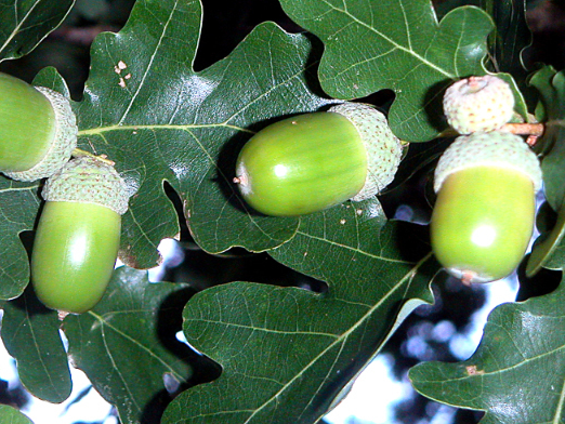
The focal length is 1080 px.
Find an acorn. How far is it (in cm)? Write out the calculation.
Pixel: (318, 161)
Endpoints: (234, 181), (398, 140)
Span in pixels = √((398 − 234)² + (181 − 140)²) = 169 px
Real span ≈ 2.9 cm
Distance from the camera = focal length × real span / span in pixels = 1080 × 2.9 / 169 = 18.5 cm
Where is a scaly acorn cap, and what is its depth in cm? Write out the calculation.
Pixel: (488, 156)
Endpoints: (439, 158), (536, 156)
Span in pixels = √((536 − 439)² + (158 − 156)²) = 97 px
Real span ≈ 1.6 cm
Distance from the camera = focal length × real span / span in pixels = 1080 × 1.6 / 97 = 17.8 cm
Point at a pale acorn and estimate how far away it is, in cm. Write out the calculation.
Pixel: (484, 206)
Endpoints: (471, 281), (497, 131)
Span in pixels = √((497 − 471)² + (281 − 131)²) = 152 px
Real span ≈ 2.4 cm
Distance from the camera = focal length × real span / span in pixels = 1080 × 2.4 / 152 = 17.1 cm
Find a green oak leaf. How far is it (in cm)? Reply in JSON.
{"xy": [187, 120], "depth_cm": 21.5}
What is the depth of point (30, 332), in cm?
23.8
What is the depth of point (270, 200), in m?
0.186
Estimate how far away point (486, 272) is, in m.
0.172
